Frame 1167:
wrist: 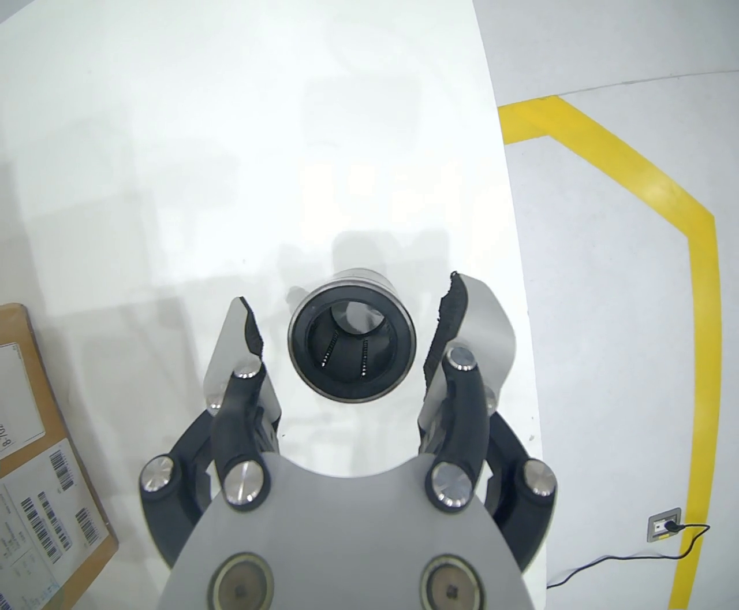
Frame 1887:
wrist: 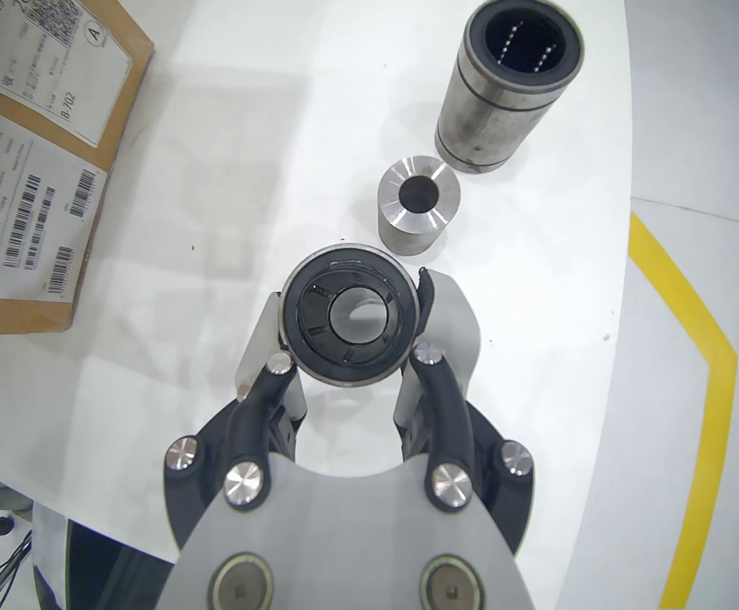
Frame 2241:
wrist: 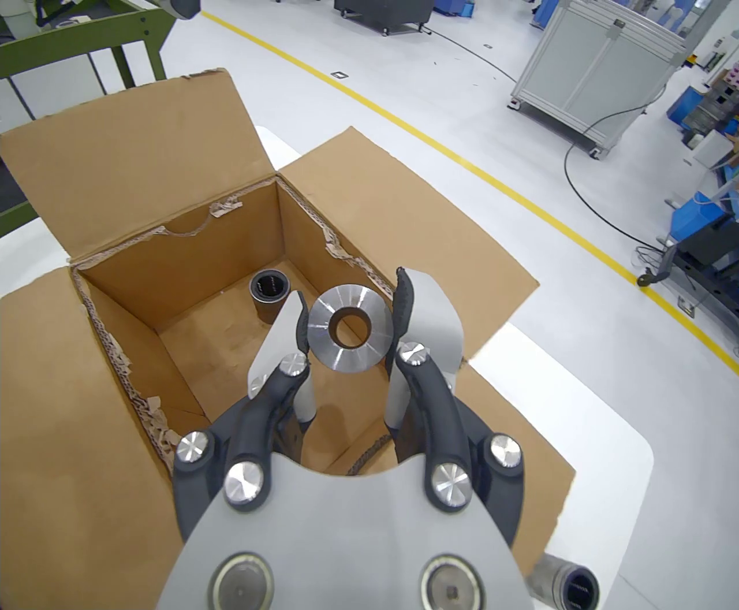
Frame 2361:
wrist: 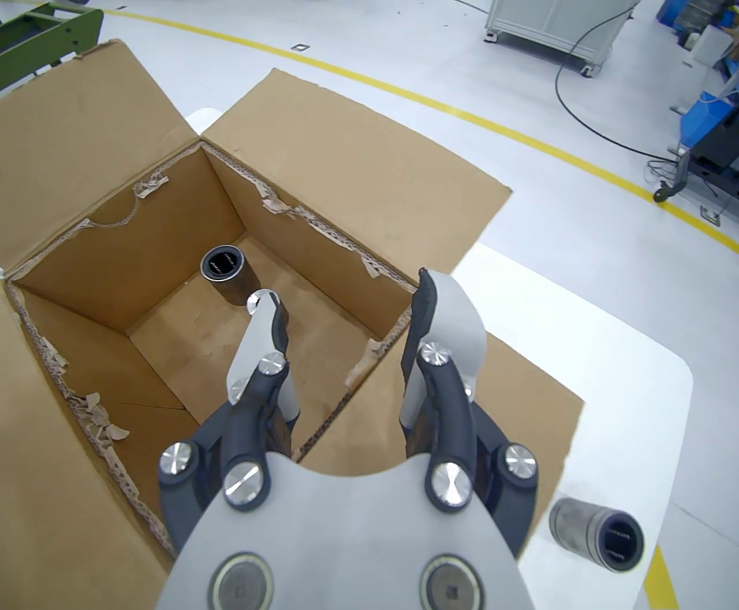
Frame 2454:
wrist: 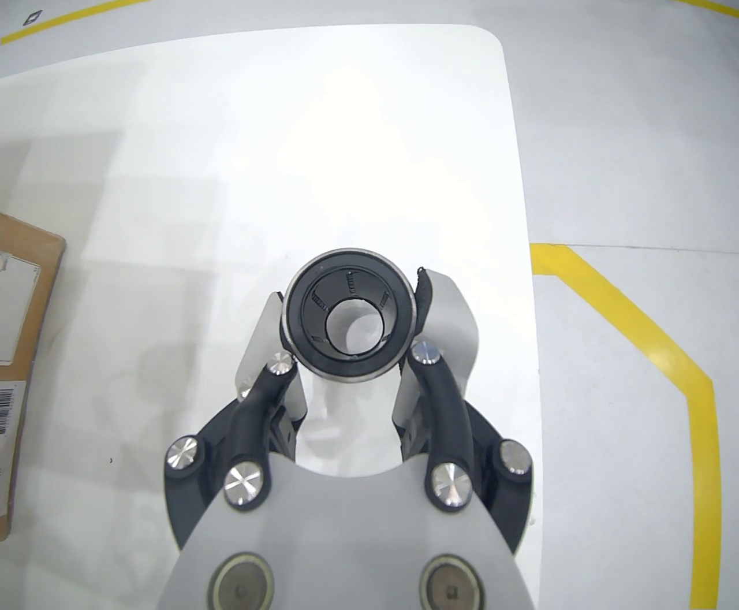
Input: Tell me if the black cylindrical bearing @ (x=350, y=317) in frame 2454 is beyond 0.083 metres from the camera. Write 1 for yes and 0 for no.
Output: 1
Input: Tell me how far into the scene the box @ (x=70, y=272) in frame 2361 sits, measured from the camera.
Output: The estimated depth of the box @ (x=70, y=272) in frame 2361 from the camera is 0.259 metres.
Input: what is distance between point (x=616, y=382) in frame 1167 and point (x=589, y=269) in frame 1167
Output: Taking depth into account, point (x=616, y=382) in frame 1167 and point (x=589, y=269) in frame 1167 are 0.354 metres apart.
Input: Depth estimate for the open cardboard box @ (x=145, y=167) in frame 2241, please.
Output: From where the picture was taken, the open cardboard box @ (x=145, y=167) in frame 2241 is about 0.259 metres away.
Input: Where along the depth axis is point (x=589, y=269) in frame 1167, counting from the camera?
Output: The camera sees point (x=589, y=269) in frame 1167 at a depth of 0.722 metres.
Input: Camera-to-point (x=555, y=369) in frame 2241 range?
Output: From the lens, point (x=555, y=369) in frame 2241 is about 0.434 metres away.
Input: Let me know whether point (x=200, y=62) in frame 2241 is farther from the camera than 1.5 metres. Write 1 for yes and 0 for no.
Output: 1
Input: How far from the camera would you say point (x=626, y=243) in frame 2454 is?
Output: Relative to the camera, point (x=626, y=243) in frame 2454 sits at a depth of 0.791 metres.
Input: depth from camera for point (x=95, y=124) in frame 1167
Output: The distance from the camera to point (x=95, y=124) in frame 1167 comes out to 0.164 metres.
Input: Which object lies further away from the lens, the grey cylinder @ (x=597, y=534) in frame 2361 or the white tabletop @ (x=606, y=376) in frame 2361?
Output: Of the grey cylinder @ (x=597, y=534) in frame 2361 and the white tabletop @ (x=606, y=376) in frame 2361, the one farther from the camera is the white tabletop.
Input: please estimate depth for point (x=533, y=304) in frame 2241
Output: The estimated depth of point (x=533, y=304) in frame 2241 from the camera is 1.293 metres.
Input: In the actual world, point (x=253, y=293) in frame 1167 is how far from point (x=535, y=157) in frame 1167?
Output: As the crow flies, point (x=253, y=293) in frame 1167 to point (x=535, y=157) in frame 1167 is 0.829 metres.
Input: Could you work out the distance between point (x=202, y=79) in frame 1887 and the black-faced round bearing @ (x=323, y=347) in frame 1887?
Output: Going straight from point (x=202, y=79) in frame 1887 to the black-faced round bearing @ (x=323, y=347) in frame 1887 covers 0.229 metres.
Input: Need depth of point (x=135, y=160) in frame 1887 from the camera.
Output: The distance from the camera to point (x=135, y=160) in frame 1887 comes out to 0.196 metres.
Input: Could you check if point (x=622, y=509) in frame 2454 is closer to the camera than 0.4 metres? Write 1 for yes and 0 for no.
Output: 0
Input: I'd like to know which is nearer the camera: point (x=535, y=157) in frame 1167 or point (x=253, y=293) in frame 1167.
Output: From the camera's viewpoint, the closer of point (x=535, y=157) in frame 1167 and point (x=253, y=293) in frame 1167 is point (x=253, y=293) in frame 1167.
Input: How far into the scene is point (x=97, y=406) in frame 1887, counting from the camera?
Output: The distance from the camera to point (x=97, y=406) in frame 1887 comes out to 0.186 metres.
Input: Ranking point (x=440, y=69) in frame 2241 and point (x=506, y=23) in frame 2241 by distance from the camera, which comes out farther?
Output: Given point (x=440, y=69) in frame 2241 and point (x=506, y=23) in frame 2241, the farther one from the lens is point (x=506, y=23) in frame 2241.
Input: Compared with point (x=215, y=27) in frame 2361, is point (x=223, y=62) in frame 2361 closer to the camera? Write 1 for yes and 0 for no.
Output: 1
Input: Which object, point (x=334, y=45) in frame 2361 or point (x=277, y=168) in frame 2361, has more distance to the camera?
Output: From the camera's viewpoint, the farther of point (x=334, y=45) in frame 2361 and point (x=277, y=168) in frame 2361 is point (x=334, y=45) in frame 2361.
